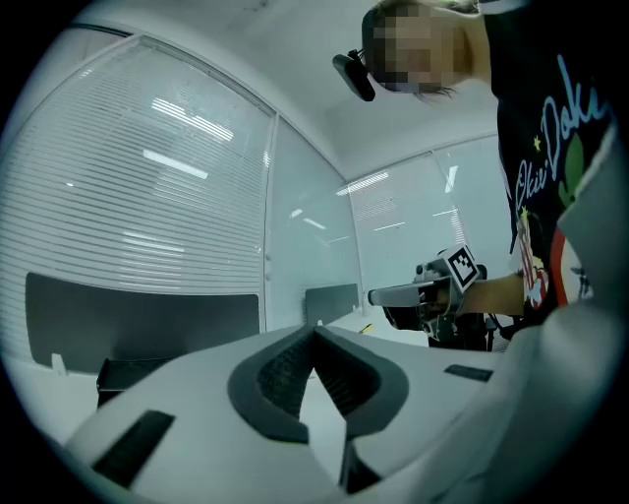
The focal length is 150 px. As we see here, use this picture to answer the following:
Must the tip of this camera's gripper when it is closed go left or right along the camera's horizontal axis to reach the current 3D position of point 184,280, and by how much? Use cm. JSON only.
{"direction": "left", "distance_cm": 43.7}

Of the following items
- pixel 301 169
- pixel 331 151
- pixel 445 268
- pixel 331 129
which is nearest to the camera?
pixel 445 268

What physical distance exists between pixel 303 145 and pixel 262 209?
882 mm

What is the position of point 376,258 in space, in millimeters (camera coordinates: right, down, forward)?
(704, 100, 1564)

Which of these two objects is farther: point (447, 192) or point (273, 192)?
point (447, 192)

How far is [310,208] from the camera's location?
3.471ft

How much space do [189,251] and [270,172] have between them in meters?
0.614

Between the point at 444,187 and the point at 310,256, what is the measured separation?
62.37 inches

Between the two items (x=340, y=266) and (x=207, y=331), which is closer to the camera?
(x=207, y=331)

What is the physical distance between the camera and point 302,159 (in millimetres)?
1113

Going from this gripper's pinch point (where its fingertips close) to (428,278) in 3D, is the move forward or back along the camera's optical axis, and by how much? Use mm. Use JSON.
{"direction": "forward", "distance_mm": 106}

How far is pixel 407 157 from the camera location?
55.48 inches

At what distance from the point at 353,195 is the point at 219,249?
68.39 inches

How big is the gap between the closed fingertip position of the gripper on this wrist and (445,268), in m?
0.211

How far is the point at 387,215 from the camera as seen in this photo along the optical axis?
5.080ft

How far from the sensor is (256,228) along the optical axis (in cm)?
67.2

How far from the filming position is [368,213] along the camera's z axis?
1690mm

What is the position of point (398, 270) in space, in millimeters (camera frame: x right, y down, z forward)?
(883, 216, 1407)

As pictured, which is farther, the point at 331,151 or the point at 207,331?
the point at 331,151

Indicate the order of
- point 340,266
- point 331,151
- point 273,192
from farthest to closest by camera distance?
point 331,151 > point 340,266 > point 273,192

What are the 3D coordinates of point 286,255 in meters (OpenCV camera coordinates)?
(-0.143, 0.032, 0.786)

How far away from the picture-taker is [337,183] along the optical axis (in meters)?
1.621

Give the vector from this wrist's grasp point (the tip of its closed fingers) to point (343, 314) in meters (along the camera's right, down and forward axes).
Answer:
(0.228, 0.455, 0.980)

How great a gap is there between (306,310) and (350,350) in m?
0.776

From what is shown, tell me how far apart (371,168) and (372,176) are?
10.2 centimetres

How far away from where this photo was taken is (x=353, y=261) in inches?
59.29

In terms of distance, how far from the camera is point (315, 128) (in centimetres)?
149.5
